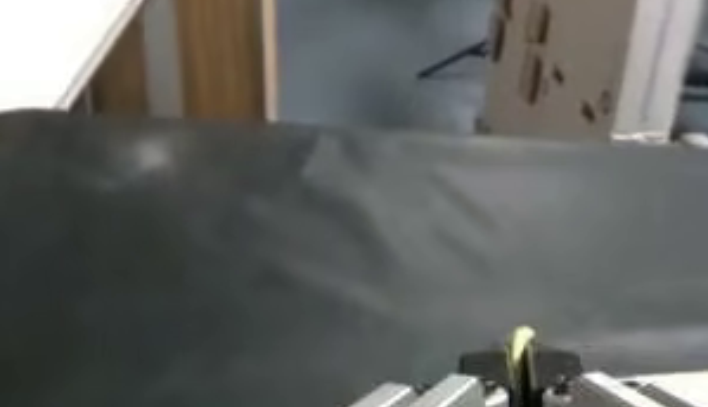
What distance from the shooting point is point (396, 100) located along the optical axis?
7.786ft

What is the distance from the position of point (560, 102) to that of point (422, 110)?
3.047 ft

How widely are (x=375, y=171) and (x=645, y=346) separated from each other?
0.654 ft

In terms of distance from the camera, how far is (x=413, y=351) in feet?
1.206

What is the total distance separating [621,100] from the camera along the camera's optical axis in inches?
46.81

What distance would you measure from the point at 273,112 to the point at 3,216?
2.199 feet

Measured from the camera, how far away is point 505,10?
1.725 metres

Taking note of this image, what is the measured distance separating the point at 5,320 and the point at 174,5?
75.6cm

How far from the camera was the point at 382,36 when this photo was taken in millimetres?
2777

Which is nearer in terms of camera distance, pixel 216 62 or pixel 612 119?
pixel 216 62

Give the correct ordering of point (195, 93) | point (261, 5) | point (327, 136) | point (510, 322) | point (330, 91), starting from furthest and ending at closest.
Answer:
1. point (330, 91)
2. point (195, 93)
3. point (261, 5)
4. point (327, 136)
5. point (510, 322)

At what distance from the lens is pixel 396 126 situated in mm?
2246

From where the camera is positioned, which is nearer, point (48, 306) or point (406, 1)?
point (48, 306)

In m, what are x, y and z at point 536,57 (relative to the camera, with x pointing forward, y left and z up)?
(1.552, -0.374, 0.299)

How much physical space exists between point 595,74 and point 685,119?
1.203 meters

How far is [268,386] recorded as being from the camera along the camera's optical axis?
1.148ft

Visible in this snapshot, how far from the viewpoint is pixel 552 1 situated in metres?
1.437

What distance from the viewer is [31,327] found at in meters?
0.377

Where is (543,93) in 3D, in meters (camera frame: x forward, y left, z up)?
(1.519, -0.381, 0.221)

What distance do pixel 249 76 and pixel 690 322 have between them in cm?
77.3

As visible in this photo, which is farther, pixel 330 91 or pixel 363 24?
pixel 363 24

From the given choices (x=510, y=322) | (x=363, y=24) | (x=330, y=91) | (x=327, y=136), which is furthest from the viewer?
(x=363, y=24)

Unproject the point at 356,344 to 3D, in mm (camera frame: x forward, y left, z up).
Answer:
(372, -3, -66)
